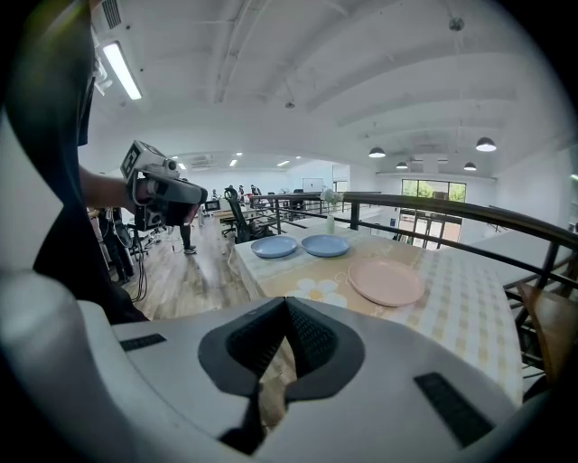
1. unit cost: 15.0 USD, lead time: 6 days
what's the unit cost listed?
The unit cost is 15.0 USD.
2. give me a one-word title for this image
Tableware
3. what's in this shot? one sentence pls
A gripper's view of a table with a checked cloth and three plates on it, in a large white room with a dark railing and people in the background.
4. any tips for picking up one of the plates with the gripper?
Grip it gently by the rim and keep it level as you lift.
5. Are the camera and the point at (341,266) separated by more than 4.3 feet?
no
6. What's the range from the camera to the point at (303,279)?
about 1.5 feet
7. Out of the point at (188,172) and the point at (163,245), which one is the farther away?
the point at (188,172)
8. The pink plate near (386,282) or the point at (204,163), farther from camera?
the point at (204,163)
